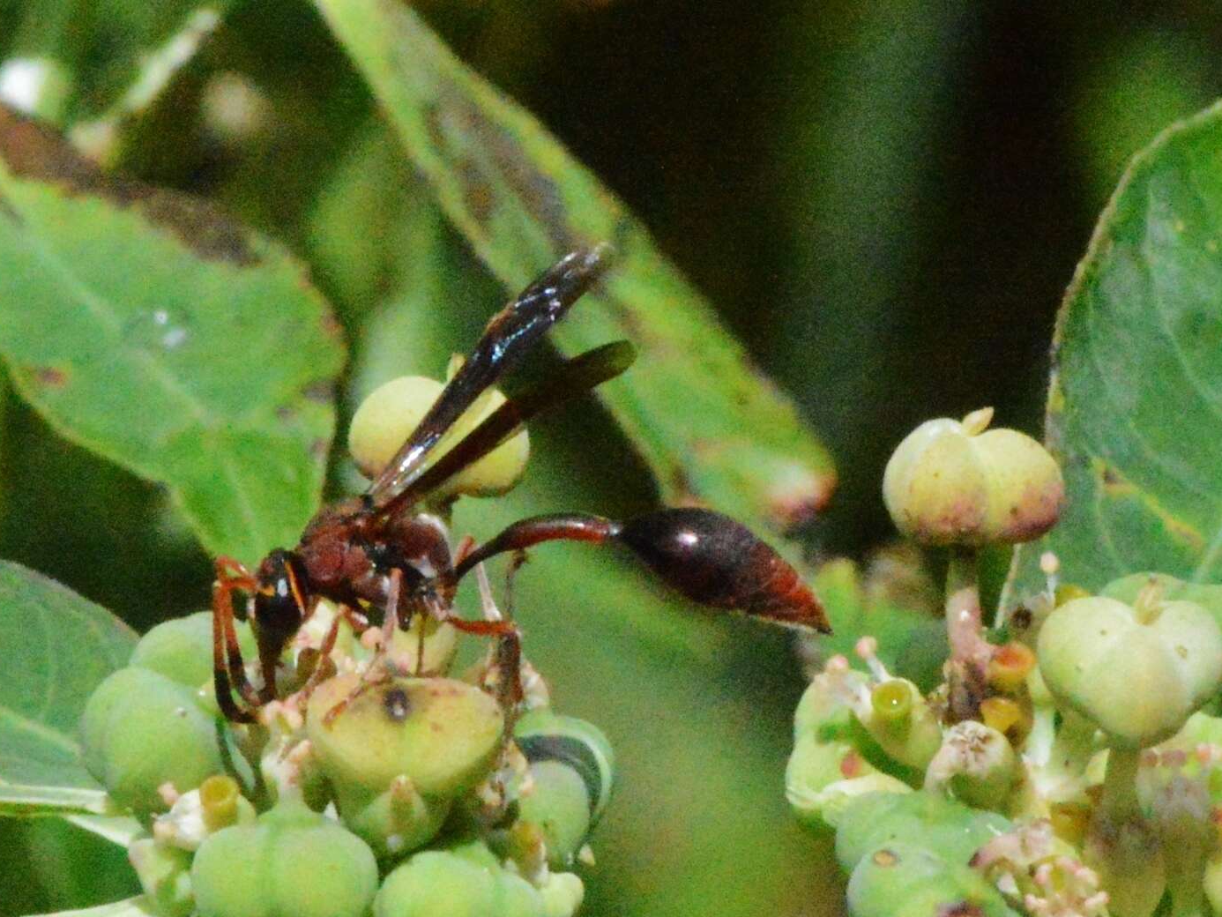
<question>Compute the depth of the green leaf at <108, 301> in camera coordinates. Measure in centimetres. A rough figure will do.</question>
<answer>11 cm</answer>
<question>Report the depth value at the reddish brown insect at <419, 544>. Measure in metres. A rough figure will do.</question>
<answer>0.10 m</answer>
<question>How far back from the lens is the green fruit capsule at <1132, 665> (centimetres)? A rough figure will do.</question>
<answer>9 cm</answer>
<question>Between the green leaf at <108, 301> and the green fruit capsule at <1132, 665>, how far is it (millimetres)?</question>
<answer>39 mm</answer>
